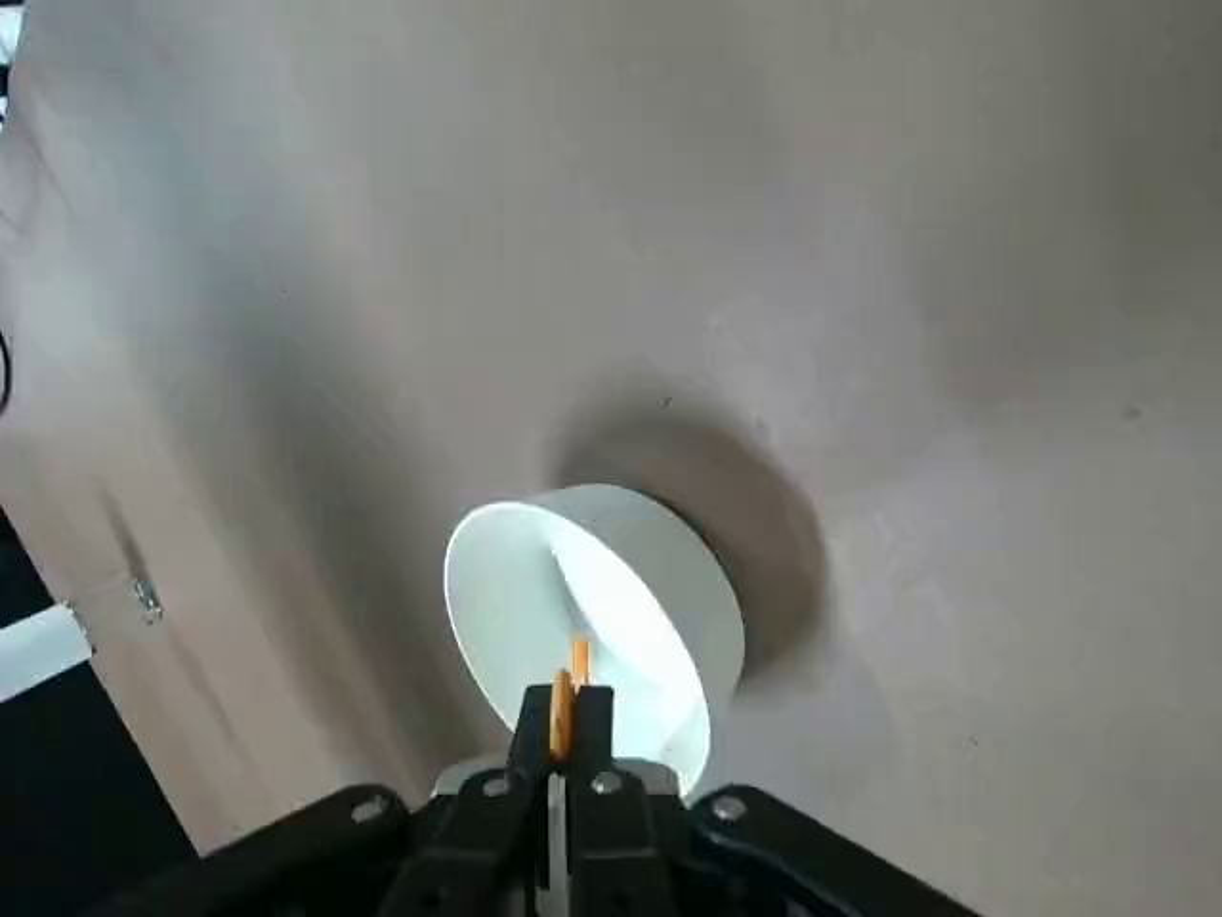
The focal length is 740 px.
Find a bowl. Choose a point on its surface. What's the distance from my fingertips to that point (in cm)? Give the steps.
Where the fingertips would meet: pixel (573, 721), depth: about 15.6 cm
Bowl: pixel (590, 612), depth: about 30.0 cm
Ahead = object depth - fingertip depth = 30.0 - 15.6 = 14.4 cm
Right of the fingertips: about -0.1 cm
Down from the fingertips: about 0.6 cm
Straight-line distance = sqrt(ahead^2 + right^2 + down^2) = sqrt(14.4^2 + (-0.1)^2 + 0.6^2) = 14.4 cm
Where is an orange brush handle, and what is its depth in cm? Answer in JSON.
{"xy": [564, 698], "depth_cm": 14.0}
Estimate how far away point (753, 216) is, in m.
0.199
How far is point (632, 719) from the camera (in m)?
0.282
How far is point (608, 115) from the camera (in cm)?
21.5
